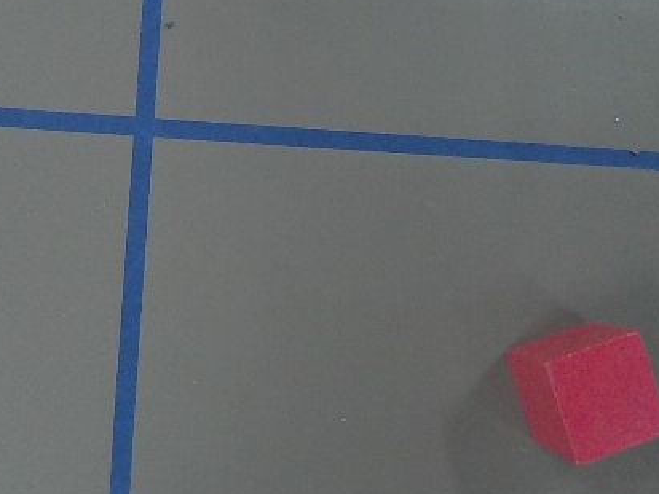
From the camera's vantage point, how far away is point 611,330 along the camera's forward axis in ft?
1.212

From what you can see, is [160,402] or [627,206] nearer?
[160,402]

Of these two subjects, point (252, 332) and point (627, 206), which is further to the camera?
point (627, 206)

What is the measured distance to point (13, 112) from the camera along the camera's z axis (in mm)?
363

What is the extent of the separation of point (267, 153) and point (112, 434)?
162mm

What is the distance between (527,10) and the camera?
0.407 metres

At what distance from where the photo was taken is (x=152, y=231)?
37.4 centimetres

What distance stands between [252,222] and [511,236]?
13.8 cm

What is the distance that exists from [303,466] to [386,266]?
0.111m

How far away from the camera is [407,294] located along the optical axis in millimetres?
394

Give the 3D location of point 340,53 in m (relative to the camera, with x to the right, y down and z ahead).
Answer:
(0.006, -0.103, 0.390)

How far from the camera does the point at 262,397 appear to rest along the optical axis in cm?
38.1

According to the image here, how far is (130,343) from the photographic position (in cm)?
37.1

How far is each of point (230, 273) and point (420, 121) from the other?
0.423 feet

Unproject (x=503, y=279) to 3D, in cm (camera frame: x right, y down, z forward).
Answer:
(9.2, 1.7, 40.2)

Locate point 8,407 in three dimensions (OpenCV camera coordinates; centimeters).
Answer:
(-15.9, 7.9, 36.2)

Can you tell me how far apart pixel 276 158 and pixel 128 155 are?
0.076 meters

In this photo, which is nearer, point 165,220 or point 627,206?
point 165,220

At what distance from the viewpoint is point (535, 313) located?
1.328 feet

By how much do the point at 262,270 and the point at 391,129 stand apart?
101 millimetres

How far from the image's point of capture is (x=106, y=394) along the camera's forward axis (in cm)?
36.9
